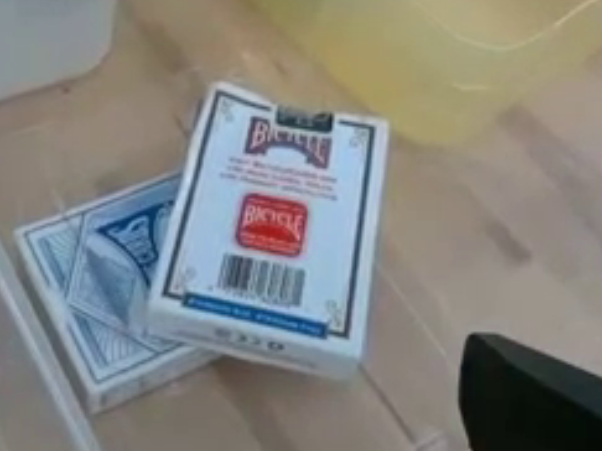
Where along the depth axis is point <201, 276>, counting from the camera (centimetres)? That's 24.5 cm.
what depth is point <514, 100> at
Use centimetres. About 34.6 cm from the camera.
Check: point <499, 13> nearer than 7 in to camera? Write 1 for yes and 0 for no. 0
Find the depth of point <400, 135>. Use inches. About 13.6 in.
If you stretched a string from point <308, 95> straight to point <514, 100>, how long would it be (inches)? Just about 3.2 in.
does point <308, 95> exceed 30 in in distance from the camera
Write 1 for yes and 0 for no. 0
